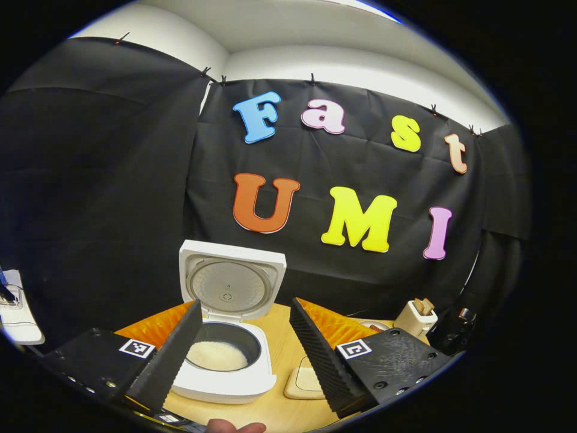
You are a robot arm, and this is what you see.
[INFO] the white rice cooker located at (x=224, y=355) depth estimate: 35.3 centimetres.
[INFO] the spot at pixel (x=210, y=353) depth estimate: 34.3 centimetres.
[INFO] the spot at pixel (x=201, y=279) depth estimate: 36.8 centimetres.
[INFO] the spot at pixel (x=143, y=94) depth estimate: 48.2 centimetres.
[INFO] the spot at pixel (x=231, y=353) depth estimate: 36.5 centimetres.
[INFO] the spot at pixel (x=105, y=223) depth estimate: 49.4 centimetres.
